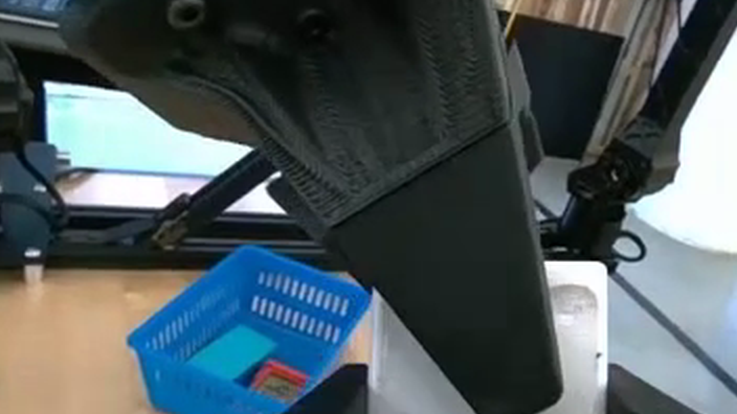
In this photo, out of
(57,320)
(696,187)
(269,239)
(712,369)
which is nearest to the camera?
(57,320)

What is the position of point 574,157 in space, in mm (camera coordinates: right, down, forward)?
(1072, -251, 3492)

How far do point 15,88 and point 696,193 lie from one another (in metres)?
2.767

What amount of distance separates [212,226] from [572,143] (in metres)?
3.091

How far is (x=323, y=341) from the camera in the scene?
1.733 feet

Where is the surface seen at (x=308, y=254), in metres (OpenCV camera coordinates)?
(-0.054, 0.045, 0.629)

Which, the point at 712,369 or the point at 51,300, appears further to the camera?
the point at 712,369

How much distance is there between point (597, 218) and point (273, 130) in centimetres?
69.9

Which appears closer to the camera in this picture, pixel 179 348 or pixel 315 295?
pixel 179 348

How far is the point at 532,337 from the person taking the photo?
8.7 centimetres

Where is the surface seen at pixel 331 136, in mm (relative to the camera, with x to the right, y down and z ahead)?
(-5, -9, 93)

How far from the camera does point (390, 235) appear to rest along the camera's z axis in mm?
90

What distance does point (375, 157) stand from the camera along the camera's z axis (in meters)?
0.091

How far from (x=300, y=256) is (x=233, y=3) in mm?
534

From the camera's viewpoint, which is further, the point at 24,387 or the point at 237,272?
the point at 237,272

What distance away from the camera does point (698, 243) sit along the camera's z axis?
284.2 centimetres

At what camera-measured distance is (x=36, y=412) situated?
41.5 centimetres

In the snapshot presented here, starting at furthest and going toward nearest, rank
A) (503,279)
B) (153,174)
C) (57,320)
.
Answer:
(153,174) → (57,320) → (503,279)

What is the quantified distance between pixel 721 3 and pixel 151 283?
1.906ft

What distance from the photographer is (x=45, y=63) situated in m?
0.839

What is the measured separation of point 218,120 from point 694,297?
2.721m

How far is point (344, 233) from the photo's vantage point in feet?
0.298

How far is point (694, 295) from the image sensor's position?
2500mm
